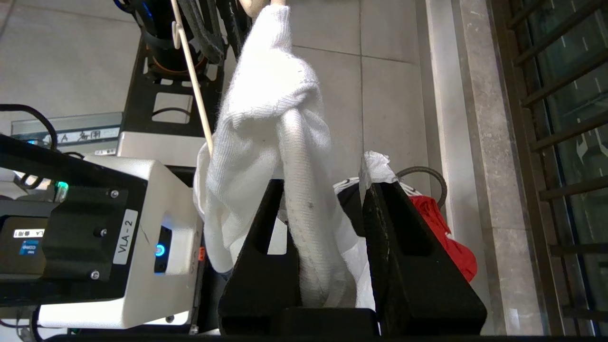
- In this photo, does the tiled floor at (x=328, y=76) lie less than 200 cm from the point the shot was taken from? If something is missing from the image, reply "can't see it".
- yes
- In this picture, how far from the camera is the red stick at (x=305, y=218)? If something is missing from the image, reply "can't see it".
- can't see it
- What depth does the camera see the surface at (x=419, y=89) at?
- approximately 120.7 cm
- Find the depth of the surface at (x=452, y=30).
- approximately 105.6 cm
